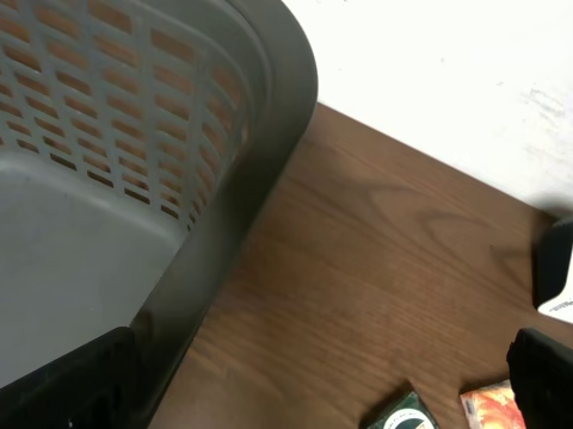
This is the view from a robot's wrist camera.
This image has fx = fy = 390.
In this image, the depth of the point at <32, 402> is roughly 6.9 cm.
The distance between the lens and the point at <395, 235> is 45.8 cm.
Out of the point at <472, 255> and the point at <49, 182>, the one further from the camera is the point at <472, 255>.
